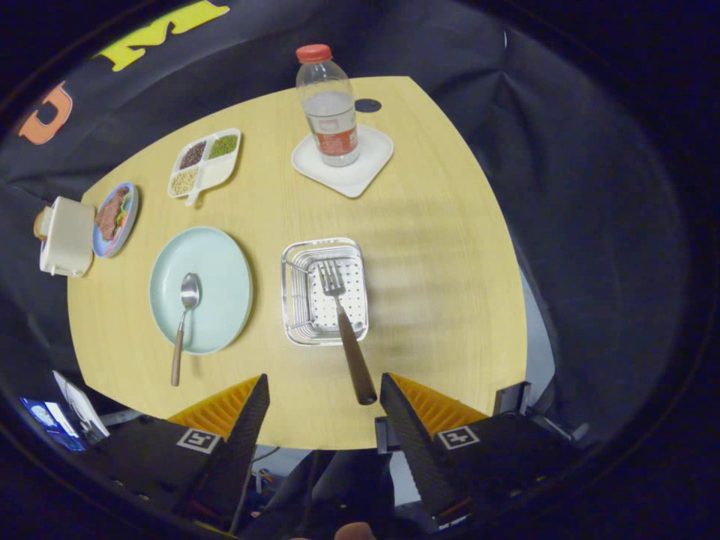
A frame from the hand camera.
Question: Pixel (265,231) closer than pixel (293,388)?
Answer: No

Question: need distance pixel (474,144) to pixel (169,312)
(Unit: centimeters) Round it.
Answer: Around 106cm

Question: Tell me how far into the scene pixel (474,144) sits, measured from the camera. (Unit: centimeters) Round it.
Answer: Around 72cm

